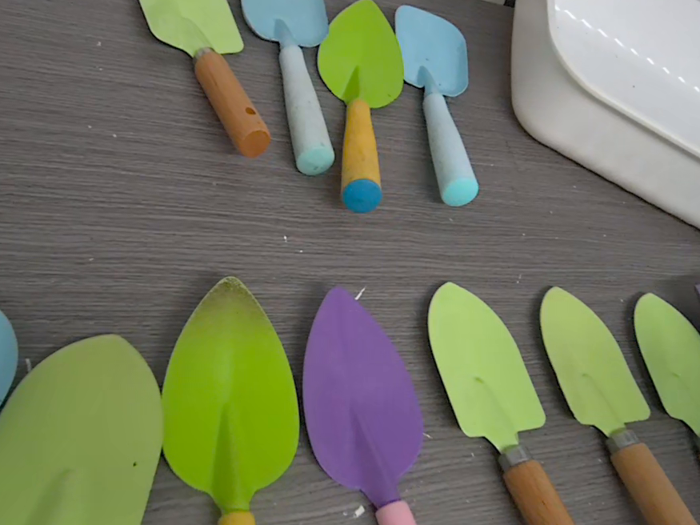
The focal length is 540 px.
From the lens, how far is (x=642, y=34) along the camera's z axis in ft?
2.092

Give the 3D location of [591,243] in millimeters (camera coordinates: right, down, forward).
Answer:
(189, -13, 470)

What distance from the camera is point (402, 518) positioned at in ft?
0.877

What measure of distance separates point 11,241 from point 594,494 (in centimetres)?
36.5

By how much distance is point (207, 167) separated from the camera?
33.4 cm

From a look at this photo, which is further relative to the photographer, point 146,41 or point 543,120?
point 543,120

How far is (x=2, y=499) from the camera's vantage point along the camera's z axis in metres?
0.202

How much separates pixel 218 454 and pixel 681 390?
0.347m

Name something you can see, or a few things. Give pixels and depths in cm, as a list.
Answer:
- white storage box (667, 101): 64.6 cm

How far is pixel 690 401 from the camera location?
0.424 metres

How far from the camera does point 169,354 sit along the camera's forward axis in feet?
0.877

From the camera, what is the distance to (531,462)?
0.314 metres

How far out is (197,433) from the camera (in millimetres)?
249

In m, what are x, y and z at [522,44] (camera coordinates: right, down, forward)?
(0.144, -0.177, 0.507)

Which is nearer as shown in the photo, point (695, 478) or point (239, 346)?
point (239, 346)

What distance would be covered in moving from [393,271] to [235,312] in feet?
0.400

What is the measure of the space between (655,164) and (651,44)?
8.99 inches

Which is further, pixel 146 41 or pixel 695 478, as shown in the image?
pixel 695 478
